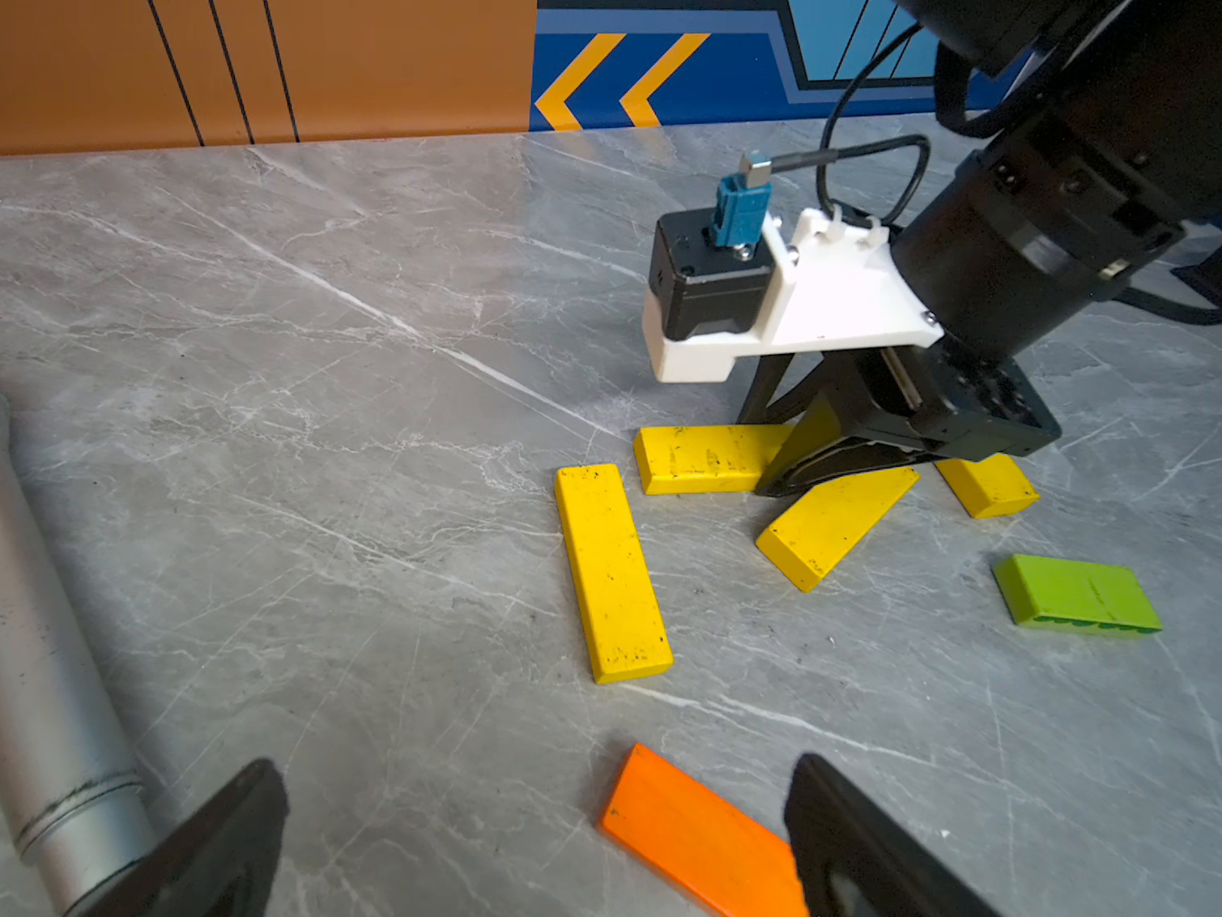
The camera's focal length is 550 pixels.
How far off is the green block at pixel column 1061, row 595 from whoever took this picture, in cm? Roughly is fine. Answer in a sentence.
The green block at pixel column 1061, row 595 is at a depth of 25 centimetres.
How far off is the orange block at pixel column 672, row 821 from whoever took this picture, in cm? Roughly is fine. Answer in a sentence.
The orange block at pixel column 672, row 821 is at a depth of 18 centimetres.
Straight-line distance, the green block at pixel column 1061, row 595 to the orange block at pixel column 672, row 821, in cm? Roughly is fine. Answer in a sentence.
A straight line from the green block at pixel column 1061, row 595 to the orange block at pixel column 672, row 821 would be 21 centimetres long.
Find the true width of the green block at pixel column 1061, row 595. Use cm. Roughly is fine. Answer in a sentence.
From the image, the width of the green block at pixel column 1061, row 595 is estimated at 3 centimetres.
